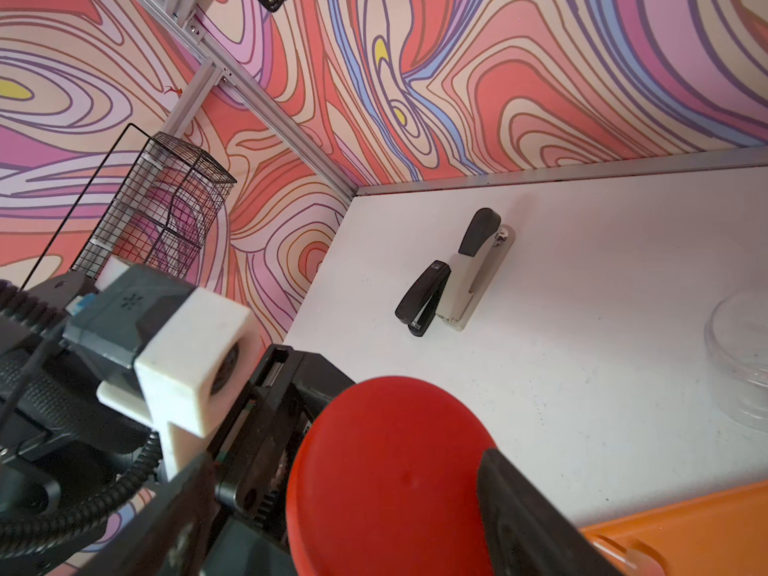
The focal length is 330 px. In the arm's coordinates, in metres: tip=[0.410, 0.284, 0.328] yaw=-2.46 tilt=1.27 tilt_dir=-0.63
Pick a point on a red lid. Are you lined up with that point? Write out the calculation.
Red lid: at (383, 510)
Where the gripper would land, going straight down: (586, 550)
Offset right in the picture: about 0.010 m, after correcting for the viewing angle (in raw pixels, the point is left of the landing spot)
Offset up in the picture: about -0.010 m, after correcting for the viewing angle (in raw pixels, the point is above the landing spot)
Picture right, in the arm's axes = (cos(yaw), sin(yaw)) = (cos(-2.46), sin(-2.46)) = (-0.777, -0.630)
Picture up, in the arm's axes = (-sin(yaw), cos(yaw)) = (0.630, -0.777)
Move = offset right * picture right + offset up * picture up = 0.010 * (-0.777, -0.630) + (-0.010) * (0.630, -0.777) = (-0.014, 0.001) m
New position = tip + move = (0.410, 0.284) + (-0.014, 0.001) = (0.396, 0.285) m
Length of the move = sqrt((-0.014)^2 + 0.001^2) = 0.014 m
Lined up (within 0.02 m)? 0.014 < 0.02, so yes
